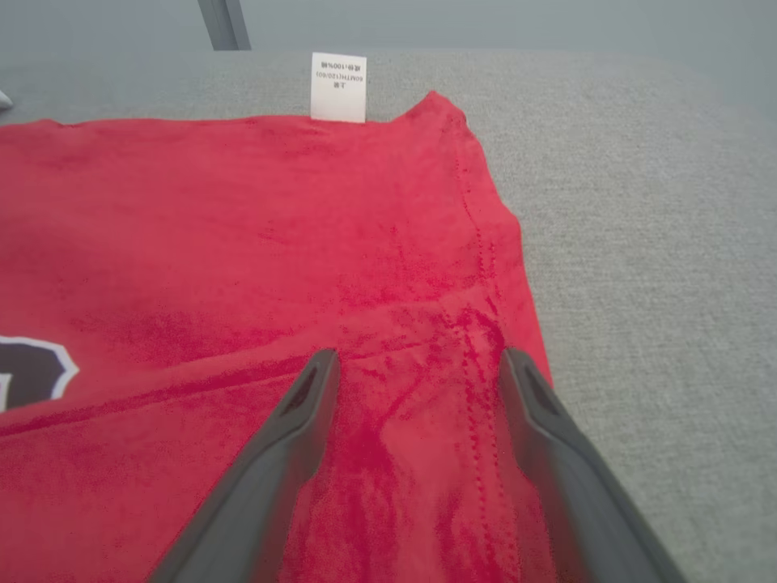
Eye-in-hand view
1. open gripper how much for the white care label seen at (x=338, y=70)? Answer in a sentence.
The white care label seen at (x=338, y=70) is roughly 2.5 cm across.
2. The garment seen at (x=170, y=253) and the white care label seen at (x=338, y=70): which is further from the camera? Answer in a sentence.
Out of the garment seen at (x=170, y=253) and the white care label seen at (x=338, y=70), the one further from the camera is the white care label.
